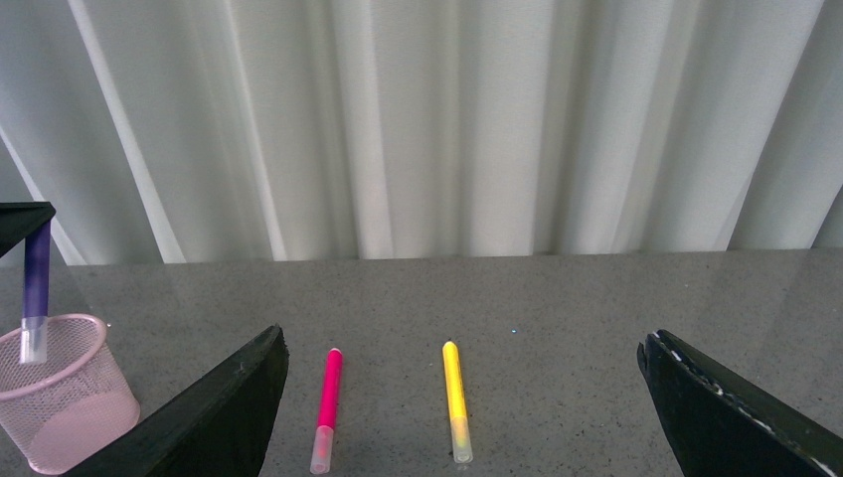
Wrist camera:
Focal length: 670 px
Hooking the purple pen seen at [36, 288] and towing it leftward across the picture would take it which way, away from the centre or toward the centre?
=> away from the centre
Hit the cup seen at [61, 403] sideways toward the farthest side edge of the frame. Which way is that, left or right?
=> right
